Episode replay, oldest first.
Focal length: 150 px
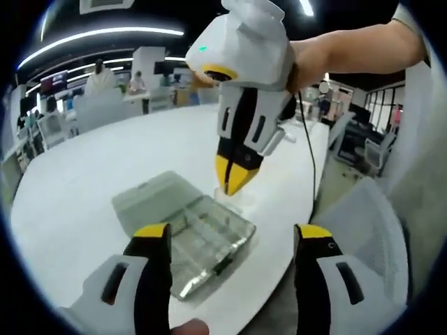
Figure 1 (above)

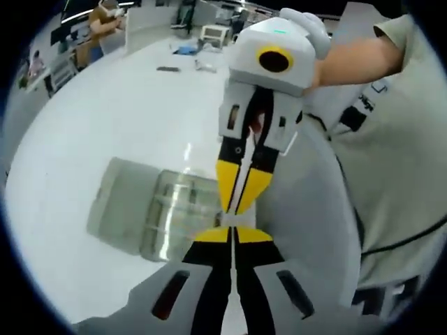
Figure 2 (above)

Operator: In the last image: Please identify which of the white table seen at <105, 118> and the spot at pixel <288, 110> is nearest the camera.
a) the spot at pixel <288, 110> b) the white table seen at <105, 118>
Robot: a
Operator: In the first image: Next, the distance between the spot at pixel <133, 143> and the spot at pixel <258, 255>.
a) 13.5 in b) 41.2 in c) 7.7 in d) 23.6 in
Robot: d
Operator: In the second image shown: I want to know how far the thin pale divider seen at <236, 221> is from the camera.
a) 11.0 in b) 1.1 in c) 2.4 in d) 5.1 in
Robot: a
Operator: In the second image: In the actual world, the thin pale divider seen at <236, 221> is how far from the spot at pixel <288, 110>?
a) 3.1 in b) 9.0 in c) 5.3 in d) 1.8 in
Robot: b
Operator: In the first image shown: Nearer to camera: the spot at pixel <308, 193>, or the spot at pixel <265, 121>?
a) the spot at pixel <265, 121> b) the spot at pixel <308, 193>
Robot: a
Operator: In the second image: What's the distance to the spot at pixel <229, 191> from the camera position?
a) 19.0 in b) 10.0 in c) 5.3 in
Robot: c
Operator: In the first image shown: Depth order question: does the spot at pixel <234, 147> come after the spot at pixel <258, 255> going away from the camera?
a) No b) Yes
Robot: a
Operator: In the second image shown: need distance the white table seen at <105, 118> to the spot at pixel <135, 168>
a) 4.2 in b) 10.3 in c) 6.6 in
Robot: b
